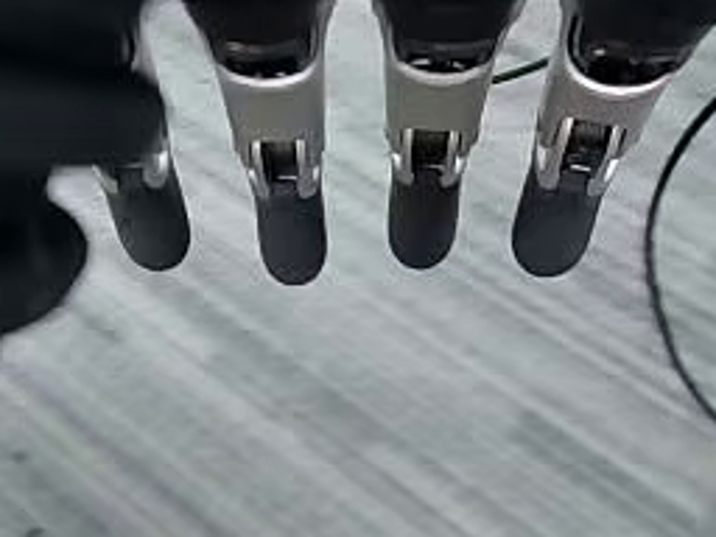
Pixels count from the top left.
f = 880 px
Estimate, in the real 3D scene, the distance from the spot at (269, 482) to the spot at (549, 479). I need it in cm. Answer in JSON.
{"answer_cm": 20.3}

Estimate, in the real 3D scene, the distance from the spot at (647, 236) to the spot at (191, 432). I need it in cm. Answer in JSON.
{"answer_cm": 36.3}

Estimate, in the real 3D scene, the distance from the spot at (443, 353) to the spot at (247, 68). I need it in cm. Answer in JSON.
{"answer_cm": 53.6}

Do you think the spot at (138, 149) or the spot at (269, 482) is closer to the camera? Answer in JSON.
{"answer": "spot at (138, 149)"}

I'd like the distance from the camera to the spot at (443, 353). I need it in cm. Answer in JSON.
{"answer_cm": 66.7}

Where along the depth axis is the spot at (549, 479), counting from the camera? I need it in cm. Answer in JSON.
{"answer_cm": 61.7}

